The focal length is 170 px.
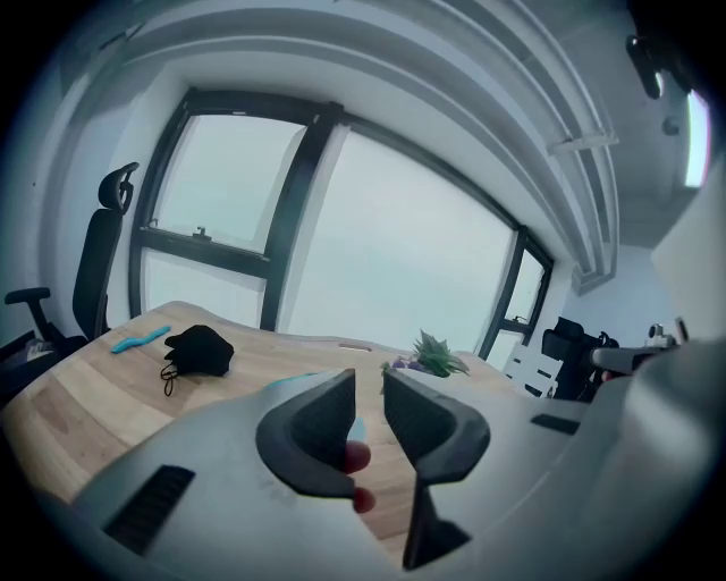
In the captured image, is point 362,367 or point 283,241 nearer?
point 362,367

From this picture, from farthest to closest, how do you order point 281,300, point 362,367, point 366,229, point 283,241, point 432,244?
point 432,244 → point 366,229 → point 281,300 → point 283,241 → point 362,367

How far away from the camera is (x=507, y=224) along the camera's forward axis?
3.773 ft

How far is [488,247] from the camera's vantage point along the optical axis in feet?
3.81

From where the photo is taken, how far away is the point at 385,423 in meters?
0.29

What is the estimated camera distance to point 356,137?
2.449 ft

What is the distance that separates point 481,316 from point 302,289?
1.41 m

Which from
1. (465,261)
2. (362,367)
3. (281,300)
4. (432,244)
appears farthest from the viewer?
(465,261)

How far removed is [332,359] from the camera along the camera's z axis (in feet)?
1.56

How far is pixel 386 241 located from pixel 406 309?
442 millimetres

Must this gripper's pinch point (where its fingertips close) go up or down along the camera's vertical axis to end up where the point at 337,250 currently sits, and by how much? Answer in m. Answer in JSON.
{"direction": "up", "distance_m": 0.251}

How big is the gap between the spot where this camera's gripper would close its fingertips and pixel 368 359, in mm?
457

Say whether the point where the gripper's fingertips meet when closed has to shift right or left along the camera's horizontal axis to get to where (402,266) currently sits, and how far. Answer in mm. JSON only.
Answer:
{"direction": "right", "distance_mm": 202}

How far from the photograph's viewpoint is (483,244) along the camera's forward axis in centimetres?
114.2

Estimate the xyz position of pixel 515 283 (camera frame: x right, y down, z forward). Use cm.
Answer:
(129.6, -4.4, 121.2)

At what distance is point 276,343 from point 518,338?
2.36 m

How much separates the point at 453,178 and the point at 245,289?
1.35 metres

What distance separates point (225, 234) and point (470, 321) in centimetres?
173.3

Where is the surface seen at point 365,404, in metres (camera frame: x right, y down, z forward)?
(-0.001, 0.258, 0.336)

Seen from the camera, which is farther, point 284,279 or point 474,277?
point 474,277

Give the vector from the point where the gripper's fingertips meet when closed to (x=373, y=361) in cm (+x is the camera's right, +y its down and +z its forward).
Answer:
(1.6, 18.4, 41.9)

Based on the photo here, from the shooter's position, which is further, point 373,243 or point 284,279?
point 373,243

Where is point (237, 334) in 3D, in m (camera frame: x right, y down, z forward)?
(-0.373, 0.134, 0.419)

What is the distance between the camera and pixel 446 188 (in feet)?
3.15

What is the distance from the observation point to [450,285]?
44.36 inches

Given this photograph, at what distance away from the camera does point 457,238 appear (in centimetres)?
106.3

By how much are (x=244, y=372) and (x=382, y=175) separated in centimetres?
102.9
